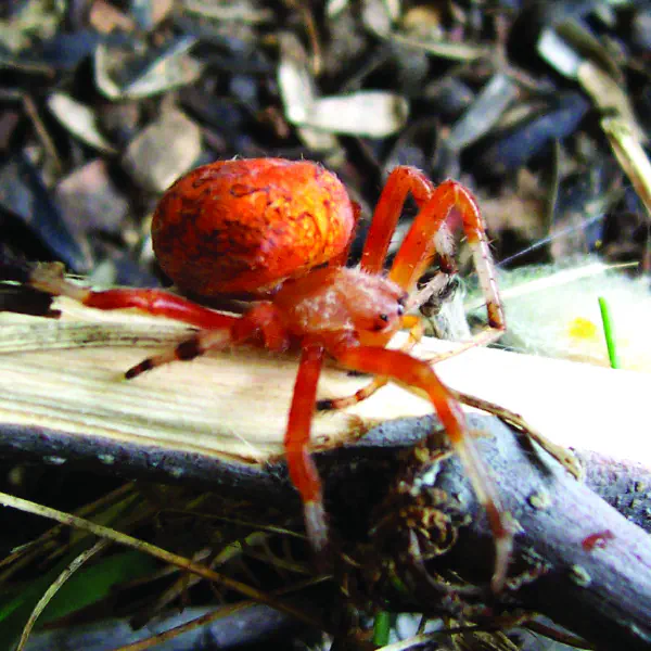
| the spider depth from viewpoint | 60 mm |
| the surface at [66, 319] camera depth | 57 mm |
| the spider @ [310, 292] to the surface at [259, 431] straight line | 11 mm |
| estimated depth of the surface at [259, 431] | 52 mm |
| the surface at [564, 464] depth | 49 mm |
